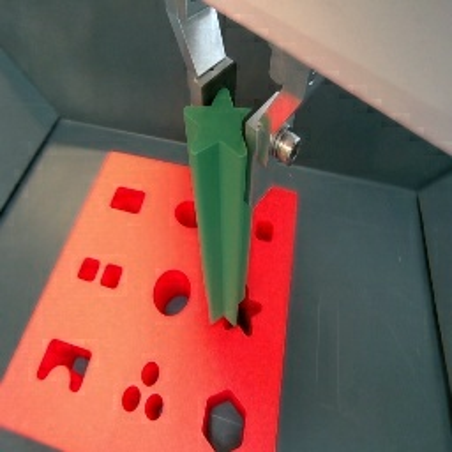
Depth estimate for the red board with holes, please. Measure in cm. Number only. 24
